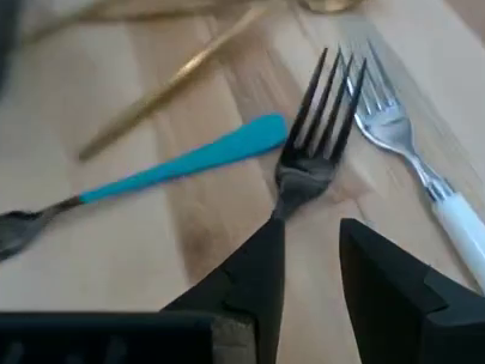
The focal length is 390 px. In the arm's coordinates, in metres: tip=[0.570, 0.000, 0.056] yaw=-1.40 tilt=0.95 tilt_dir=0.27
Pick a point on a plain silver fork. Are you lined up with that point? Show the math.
Plain silver fork: pixel (314, 132)
Going straight down, the gripper lands at: (319, 285)
Offset right in the picture ≈ 0.001 m
Offset up in the picture ≈ 0.071 m
Picture right, in the arm's axes = (cos(yaw), sin(yaw)) = (cos(-1.40), sin(-1.40)) = (0.170, -0.985)
Picture up, in the arm's axes = (-sin(yaw), cos(yaw)) = (0.985, 0.170)
Move = offset right * picture right + offset up * picture up = 0.001 * (0.170, -0.985) + 0.071 * (0.985, 0.170) = (0.070, 0.011) m
Goal = tip + move = (0.570, 0.000) + (0.070, 0.011) = (0.640, 0.011) m
Length of the move = sqrt(0.070^2 + 0.011^2) = 0.071 m
Lined up (within 0.02 m)? 0.071 >= 0.02, so no
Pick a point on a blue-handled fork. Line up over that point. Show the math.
Blue-handled fork: pixel (181, 164)
Going straight down, the gripper lands at: (319, 285)
Offset right in the picture ≈ -0.060 m
Offset up in the picture ≈ 0.056 m
Picture right, in the arm's axes = (cos(yaw), sin(yaw)) = (cos(-1.40), sin(-1.40)) = (0.170, -0.985)
Picture up, in the arm's axes = (-sin(yaw), cos(yaw)) = (0.985, 0.170)
Move = offset right * picture right + offset up * picture up = -0.060 * (0.170, -0.985) + 0.056 * (0.985, 0.170) = (0.045, 0.069) m
Goal = tip + move = (0.570, 0.000) + (0.045, 0.069) = (0.615, 0.069) m
Length of the move = sqrt(0.045^2 + 0.069^2) = 0.082 m
Already lined up (within 0.02 m)? 0.082 >= 0.02, so no
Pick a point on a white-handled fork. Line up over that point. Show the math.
White-handled fork: pixel (450, 211)
Going straight down, the gripper lands at: (319, 285)
Offset right in the picture ≈ 0.053 m
Offset up in the picture ≈ 0.026 m
Picture right, in the arm's axes = (cos(yaw), sin(yaw)) = (cos(-1.40), sin(-1.40)) = (0.170, -0.985)
Picture up, in the arm's axes = (-sin(yaw), cos(yaw)) = (0.985, 0.170)
Move = offset right * picture right + offset up * picture up = 0.053 * (0.170, -0.985) + 0.026 * (0.985, 0.170) = (0.035, -0.048) m
Goal = tip + move = (0.570, 0.000) + (0.035, -0.048) = (0.605, -0.048) m
Length of the move = sqrt(0.035^2 + (-0.048)^2) = 0.059 m
Already lined up (within 0.02 m)? 0.059 >= 0.02, so no
